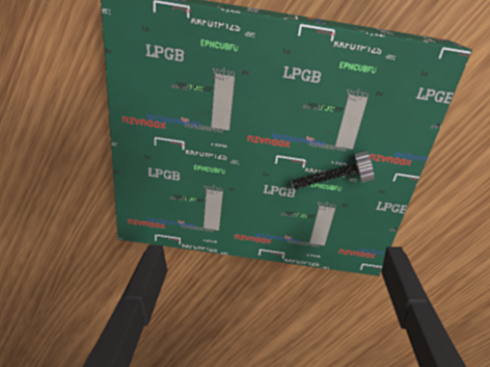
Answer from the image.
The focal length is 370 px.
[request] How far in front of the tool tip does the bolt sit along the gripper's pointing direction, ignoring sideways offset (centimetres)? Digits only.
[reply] 5
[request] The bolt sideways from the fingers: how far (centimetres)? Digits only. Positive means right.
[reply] 4
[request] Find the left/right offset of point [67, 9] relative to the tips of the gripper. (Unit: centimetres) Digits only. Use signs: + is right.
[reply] -10
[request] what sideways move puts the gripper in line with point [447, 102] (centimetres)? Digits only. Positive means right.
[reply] 7
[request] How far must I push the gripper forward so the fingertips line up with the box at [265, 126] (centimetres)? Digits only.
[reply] 6
